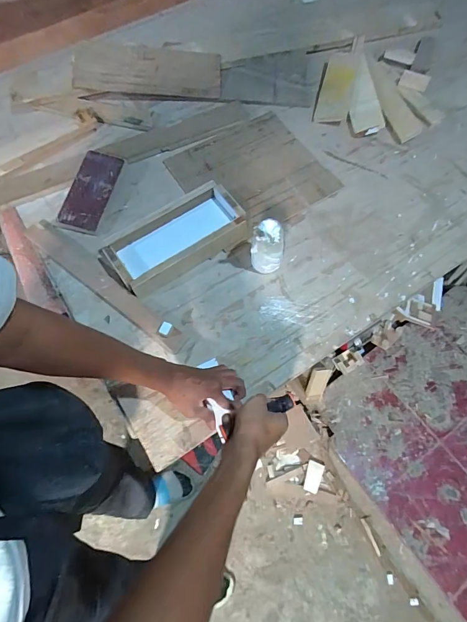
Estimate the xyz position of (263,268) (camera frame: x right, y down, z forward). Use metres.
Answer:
(0.061, -0.086, 0.695)

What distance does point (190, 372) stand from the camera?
57.6cm

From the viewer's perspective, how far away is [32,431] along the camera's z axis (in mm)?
440

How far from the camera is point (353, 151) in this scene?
826mm

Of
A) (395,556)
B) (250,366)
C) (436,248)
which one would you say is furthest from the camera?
(395,556)

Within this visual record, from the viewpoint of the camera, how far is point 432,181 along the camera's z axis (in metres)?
0.795

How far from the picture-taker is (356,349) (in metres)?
1.236

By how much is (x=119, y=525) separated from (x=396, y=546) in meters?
0.873

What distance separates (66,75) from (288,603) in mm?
1603

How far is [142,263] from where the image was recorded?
74.3cm

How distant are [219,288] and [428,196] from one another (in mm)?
520

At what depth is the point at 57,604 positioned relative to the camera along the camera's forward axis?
0.450m

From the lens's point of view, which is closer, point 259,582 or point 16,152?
point 16,152

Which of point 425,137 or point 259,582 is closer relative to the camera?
point 425,137

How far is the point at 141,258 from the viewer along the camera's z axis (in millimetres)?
741

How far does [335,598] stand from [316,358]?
0.884 metres

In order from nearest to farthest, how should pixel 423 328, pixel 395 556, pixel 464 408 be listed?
pixel 395 556, pixel 464 408, pixel 423 328

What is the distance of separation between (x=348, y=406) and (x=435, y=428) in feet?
0.929

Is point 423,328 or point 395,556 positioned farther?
point 423,328

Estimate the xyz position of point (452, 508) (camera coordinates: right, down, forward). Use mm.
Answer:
(660, 595, 1014)

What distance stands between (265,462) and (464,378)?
0.748 meters

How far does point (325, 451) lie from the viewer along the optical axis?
117.8 cm

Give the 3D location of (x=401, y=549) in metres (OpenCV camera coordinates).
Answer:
(0.493, 0.698, 0.986)
